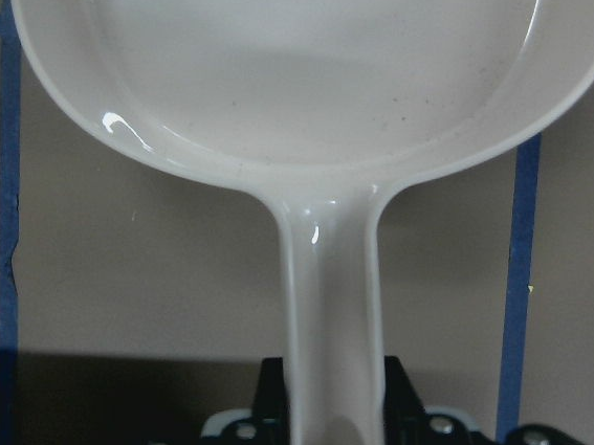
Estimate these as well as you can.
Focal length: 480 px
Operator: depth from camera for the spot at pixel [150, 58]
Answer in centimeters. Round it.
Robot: Close to 20 centimeters.
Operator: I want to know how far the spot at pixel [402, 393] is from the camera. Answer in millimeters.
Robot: The depth is 133 millimeters.
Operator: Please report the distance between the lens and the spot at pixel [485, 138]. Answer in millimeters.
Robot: 179 millimeters from the camera.
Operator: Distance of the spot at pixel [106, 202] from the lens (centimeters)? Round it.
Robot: Around 23 centimeters.
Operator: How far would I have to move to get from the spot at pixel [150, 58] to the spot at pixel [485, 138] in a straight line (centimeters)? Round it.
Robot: About 14 centimeters.
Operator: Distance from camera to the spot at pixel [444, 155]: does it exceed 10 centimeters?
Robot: yes
